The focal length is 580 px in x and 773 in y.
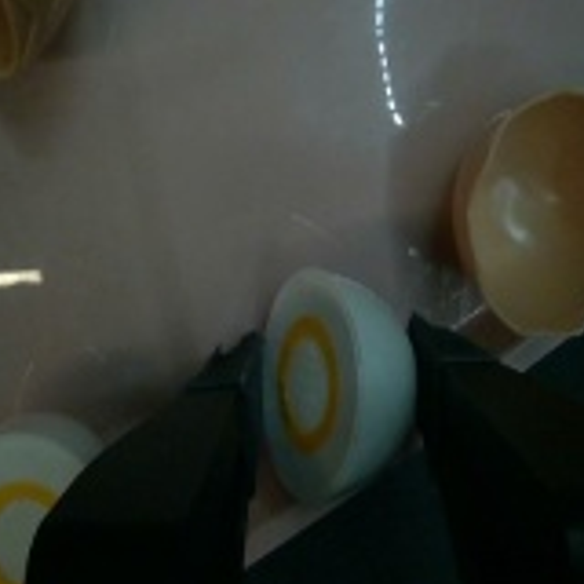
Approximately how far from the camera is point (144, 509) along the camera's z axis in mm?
77

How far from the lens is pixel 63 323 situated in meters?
0.144

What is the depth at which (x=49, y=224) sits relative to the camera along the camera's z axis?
5.55 inches

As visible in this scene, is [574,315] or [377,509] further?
[377,509]

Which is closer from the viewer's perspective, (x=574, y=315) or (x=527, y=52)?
(x=574, y=315)

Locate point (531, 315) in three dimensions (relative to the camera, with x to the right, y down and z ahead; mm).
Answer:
(55, 4, 131)

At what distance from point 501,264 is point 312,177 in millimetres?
50

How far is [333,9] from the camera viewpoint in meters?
0.144

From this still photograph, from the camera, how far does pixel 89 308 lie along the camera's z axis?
0.145 meters

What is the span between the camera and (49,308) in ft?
0.471

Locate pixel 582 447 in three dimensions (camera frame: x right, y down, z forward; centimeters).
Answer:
(4.3, 1.7, 8.3)

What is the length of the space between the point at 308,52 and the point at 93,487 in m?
0.097

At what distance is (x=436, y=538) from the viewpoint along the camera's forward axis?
0.555ft

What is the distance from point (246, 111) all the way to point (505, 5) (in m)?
0.073

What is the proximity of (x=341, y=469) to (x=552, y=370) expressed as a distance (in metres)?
0.082

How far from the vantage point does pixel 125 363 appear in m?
0.148

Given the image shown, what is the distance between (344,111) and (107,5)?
6.1cm

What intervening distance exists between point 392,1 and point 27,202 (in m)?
0.098

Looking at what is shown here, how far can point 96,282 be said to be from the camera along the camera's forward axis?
144mm

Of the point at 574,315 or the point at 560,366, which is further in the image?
the point at 560,366

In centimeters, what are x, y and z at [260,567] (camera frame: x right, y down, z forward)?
(-0.9, 5.8, 16.3)
